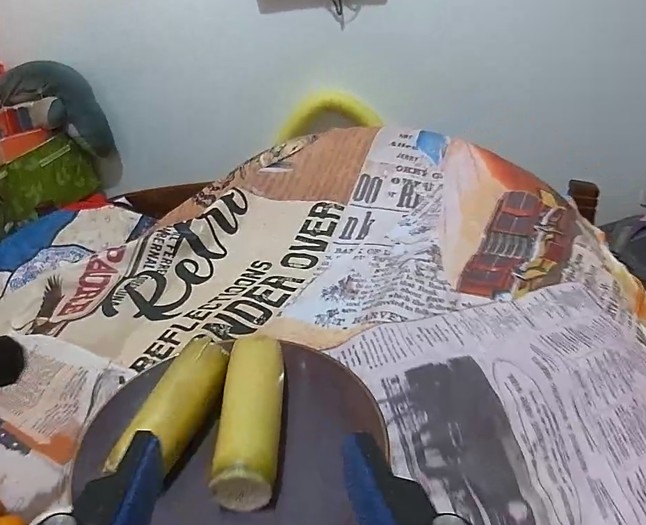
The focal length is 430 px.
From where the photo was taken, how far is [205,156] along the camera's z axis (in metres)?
1.61

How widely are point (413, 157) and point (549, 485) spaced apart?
493mm

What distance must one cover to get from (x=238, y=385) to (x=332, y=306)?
0.497 feet

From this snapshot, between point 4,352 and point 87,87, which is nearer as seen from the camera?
point 4,352

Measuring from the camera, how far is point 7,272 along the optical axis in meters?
0.81

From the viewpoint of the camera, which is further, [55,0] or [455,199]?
[55,0]

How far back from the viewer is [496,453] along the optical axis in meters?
0.23

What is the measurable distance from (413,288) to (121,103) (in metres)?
1.58

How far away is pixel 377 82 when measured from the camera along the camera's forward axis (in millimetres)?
1369

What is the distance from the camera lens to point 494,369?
281mm

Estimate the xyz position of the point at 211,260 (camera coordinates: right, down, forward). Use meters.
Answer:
(-0.129, -0.004, 0.493)

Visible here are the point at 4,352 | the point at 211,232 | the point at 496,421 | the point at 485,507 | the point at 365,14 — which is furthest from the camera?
the point at 365,14

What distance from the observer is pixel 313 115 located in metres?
1.44

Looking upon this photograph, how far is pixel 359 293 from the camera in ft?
1.31

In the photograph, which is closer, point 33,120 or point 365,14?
point 365,14

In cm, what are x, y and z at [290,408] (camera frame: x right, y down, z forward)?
(-2.0, 9.2, 26.2)

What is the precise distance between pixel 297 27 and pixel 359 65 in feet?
0.79

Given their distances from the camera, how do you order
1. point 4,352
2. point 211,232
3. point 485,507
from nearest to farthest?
point 4,352 < point 485,507 < point 211,232

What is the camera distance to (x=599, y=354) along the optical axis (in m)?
0.29

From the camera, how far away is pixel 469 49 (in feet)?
4.08

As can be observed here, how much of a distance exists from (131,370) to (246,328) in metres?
0.10

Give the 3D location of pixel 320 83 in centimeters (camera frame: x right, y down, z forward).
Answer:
(1.2, -62.2, 140.1)

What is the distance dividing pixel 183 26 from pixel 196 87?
0.25m
